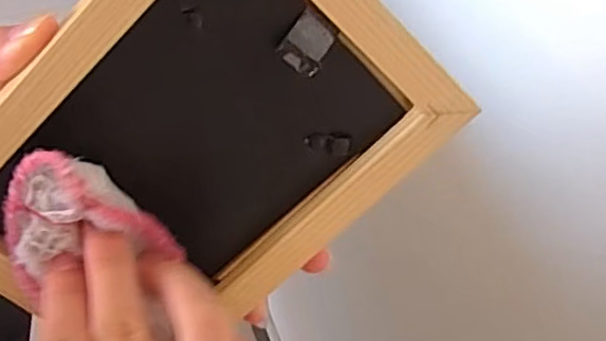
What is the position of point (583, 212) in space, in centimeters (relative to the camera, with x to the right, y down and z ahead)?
(34.3, 4.9, 92.0)

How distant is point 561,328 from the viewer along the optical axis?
94.5 cm

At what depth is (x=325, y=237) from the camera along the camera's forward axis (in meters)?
0.234

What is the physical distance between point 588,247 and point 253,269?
2.579 ft

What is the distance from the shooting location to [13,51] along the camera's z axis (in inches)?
7.21

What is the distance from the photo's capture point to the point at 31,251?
19.6 centimetres

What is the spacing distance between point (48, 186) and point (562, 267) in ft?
2.810

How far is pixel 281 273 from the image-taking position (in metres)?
0.237

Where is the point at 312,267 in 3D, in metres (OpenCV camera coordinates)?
(0.001, 0.035, 0.246)

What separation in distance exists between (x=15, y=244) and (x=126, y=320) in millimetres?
48

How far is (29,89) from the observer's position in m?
0.182

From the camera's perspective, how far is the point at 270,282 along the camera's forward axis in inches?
9.33

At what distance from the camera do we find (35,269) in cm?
20.3

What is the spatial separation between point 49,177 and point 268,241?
0.269 feet

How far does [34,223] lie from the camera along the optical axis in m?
0.196

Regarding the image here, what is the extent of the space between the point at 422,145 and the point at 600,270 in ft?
2.557

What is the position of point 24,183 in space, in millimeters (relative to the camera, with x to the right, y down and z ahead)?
(-88, 5, 191)

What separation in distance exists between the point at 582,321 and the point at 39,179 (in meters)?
0.872
